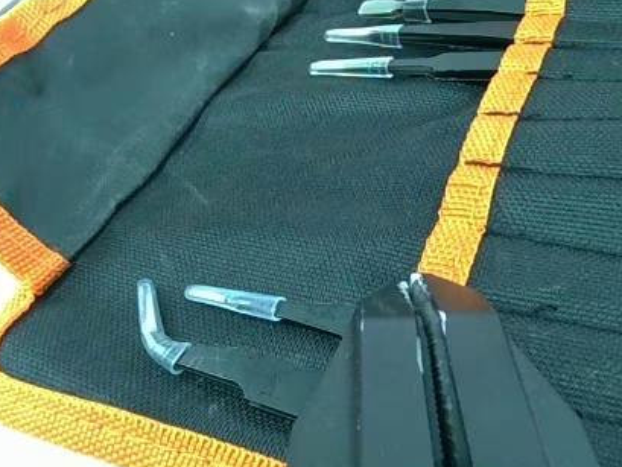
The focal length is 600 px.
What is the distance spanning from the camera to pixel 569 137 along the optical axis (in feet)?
0.407

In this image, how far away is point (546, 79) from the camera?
139 millimetres

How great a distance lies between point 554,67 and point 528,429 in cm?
10.7

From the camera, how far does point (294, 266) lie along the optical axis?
0.409 ft

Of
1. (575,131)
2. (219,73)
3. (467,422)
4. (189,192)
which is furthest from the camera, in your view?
(219,73)

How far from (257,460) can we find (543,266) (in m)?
0.061

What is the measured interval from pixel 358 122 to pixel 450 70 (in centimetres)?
2.7

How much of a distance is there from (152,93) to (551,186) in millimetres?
114

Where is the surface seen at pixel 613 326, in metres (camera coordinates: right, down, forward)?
(0.050, 0.015, 0.096)

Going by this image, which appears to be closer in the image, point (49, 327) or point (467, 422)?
point (467, 422)

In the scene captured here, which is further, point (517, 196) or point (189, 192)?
point (189, 192)

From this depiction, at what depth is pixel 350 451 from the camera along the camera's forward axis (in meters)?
0.060

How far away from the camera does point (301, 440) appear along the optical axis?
0.205 ft

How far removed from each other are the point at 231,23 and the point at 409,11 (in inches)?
2.18

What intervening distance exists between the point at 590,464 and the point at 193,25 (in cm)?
16.8

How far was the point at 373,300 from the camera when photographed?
0.088m

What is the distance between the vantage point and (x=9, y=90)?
16.2 centimetres

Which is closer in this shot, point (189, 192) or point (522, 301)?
point (522, 301)

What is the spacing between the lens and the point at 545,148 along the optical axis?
0.407 feet

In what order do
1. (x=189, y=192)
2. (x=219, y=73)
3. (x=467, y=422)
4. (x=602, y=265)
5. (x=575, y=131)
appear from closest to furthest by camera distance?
(x=467, y=422), (x=602, y=265), (x=575, y=131), (x=189, y=192), (x=219, y=73)

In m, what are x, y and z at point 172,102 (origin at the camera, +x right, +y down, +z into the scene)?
(-0.040, -0.038, 0.177)

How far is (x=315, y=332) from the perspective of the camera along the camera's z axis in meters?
0.113

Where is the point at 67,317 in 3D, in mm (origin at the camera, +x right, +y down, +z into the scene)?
(-54, 19, 137)
